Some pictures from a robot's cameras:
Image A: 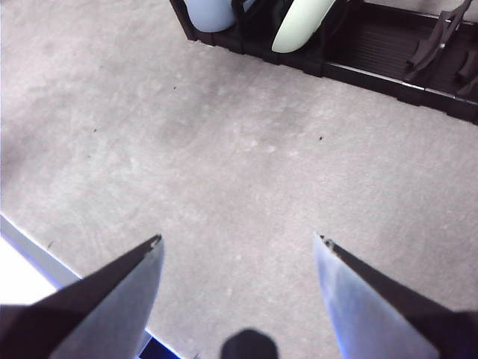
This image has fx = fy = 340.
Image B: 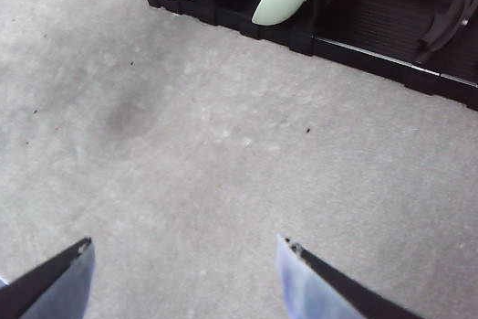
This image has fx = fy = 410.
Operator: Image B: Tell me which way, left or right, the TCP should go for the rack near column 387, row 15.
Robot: The rack near column 387, row 15 lies to the gripper's right.
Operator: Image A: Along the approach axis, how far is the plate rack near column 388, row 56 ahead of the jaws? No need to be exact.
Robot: Projected onto the approach axis, the distance from the fingertips to the plate rack near column 388, row 56 comes to 30 centimeters.
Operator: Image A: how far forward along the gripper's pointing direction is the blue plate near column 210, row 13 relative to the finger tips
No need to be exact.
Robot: The along-axis distance from the fingertips to the blue plate near column 210, row 13 works out to 32 centimeters.
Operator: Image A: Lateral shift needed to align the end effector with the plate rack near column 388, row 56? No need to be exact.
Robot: The TCP must translate sideways to align with the plate rack near column 388, row 56, by 17 centimeters to the right.
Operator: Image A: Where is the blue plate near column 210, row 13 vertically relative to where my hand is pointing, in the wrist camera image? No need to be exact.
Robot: In the wrist view, the vertical jog that puts the tool tip in line with the blue plate near column 210, row 13 is 11 centimeters up.
